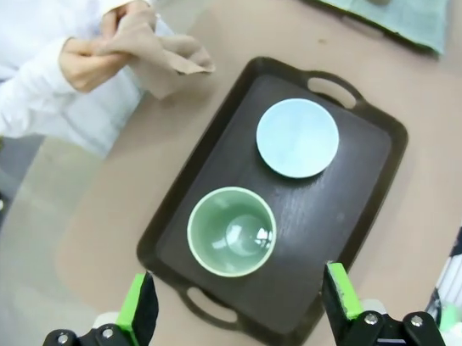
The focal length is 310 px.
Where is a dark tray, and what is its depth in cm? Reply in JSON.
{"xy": [367, 181], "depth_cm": 43.1}
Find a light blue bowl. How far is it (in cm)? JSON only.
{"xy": [297, 137], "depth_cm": 41.0}
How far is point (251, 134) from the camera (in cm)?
47.9
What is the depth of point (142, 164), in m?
0.506
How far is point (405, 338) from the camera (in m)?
0.079
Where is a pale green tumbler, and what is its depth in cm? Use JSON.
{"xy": [231, 231], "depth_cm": 44.8}
